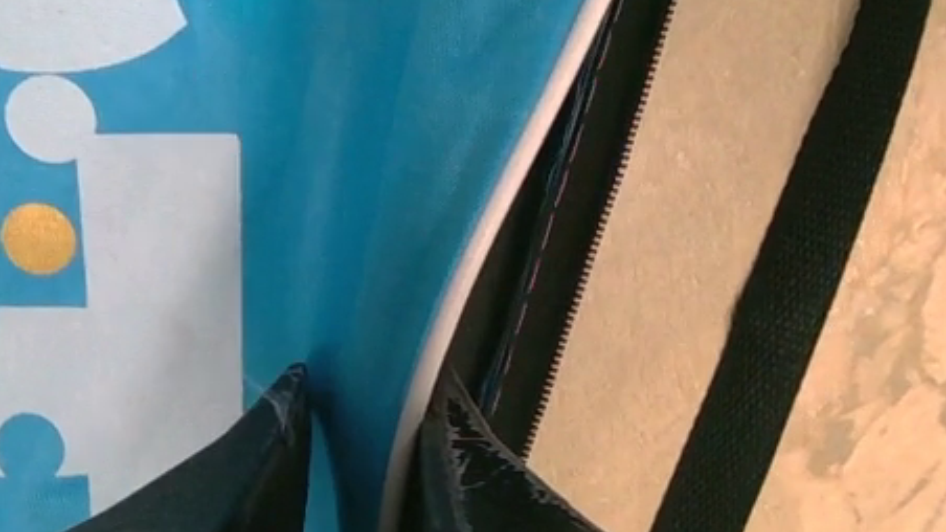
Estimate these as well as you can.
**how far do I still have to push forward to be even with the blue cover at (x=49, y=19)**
4.6 cm

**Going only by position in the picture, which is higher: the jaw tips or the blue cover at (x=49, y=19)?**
the blue cover at (x=49, y=19)

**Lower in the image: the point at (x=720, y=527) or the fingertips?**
the point at (x=720, y=527)

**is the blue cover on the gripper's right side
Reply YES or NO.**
NO

